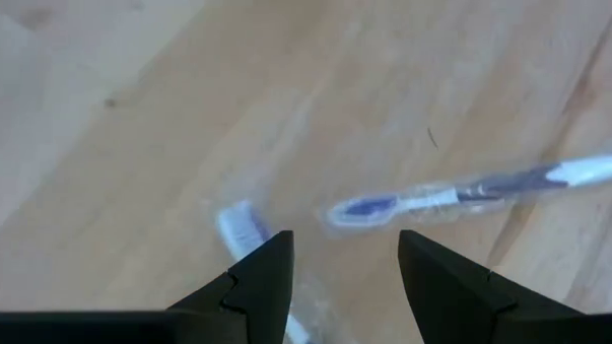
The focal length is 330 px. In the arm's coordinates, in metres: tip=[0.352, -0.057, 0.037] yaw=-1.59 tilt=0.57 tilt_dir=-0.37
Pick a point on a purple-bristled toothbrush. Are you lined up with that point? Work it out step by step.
Purple-bristled toothbrush: at (362, 212)
Where the gripper would land: (318, 241)
Gap right in the picture: about 0.020 m
Gap up in the picture: about 0.012 m
Picture right, in the arm's axes = (cos(yaw), sin(yaw)) = (cos(-1.59), sin(-1.59)) = (-0.019, -1.000)
Picture up, in the arm's axes = (-sin(yaw), cos(yaw)) = (1.000, -0.019)
Move = gap right * picture right + gap up * picture up = 0.020 * (-0.019, -1.000) + 0.012 * (1.000, -0.019) = (0.012, -0.020) m
New position = tip + move = (0.352, -0.057) + (0.012, -0.020) = (0.364, -0.077) m
Length of the move = sqrt(0.012^2 + (-0.020)^2) = 0.023 m
Lined up (within 0.02 m)? 0.023 >= 0.02, so no
